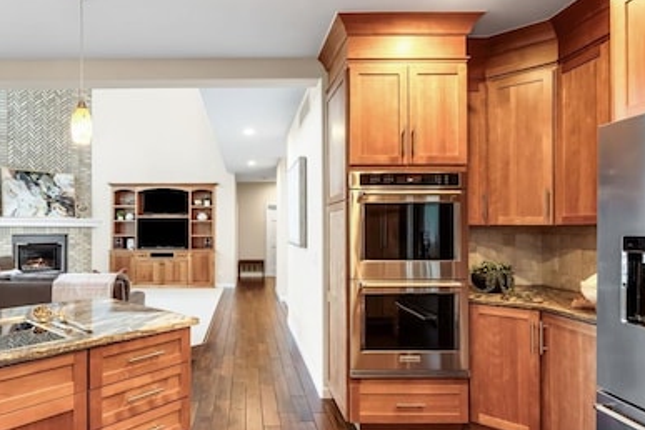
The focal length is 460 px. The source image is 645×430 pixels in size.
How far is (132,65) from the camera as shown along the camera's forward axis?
3417mm

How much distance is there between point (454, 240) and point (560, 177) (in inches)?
27.8

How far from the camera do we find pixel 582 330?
2.54 m

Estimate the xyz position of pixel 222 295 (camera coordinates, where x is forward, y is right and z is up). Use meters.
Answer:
(8.65, -1.97, -1.56)

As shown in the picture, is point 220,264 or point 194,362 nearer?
point 194,362

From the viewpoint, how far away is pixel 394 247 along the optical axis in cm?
293

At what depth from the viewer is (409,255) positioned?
9.65 ft

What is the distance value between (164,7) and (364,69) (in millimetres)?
1252

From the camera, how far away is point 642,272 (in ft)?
6.57

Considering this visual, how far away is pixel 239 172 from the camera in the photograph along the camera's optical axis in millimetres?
10057

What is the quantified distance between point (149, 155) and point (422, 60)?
329 inches

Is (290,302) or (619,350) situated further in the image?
(290,302)

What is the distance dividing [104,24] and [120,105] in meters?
8.08

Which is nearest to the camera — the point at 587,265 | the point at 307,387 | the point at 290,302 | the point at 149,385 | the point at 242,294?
the point at 149,385

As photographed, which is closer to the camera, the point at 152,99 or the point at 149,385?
the point at 149,385

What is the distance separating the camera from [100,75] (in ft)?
11.0

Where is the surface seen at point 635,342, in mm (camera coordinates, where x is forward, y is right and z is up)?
(2000, 1189, -501)

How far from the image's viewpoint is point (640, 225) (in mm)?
1990

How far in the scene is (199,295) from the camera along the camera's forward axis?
8649 mm

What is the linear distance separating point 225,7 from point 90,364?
6.86ft

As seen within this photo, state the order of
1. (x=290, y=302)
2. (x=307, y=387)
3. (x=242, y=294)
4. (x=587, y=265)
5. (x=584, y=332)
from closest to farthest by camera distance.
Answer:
(x=584, y=332)
(x=587, y=265)
(x=307, y=387)
(x=290, y=302)
(x=242, y=294)

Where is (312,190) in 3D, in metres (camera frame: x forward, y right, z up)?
(4.26, -0.12, 0.22)

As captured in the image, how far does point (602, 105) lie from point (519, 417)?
180 centimetres
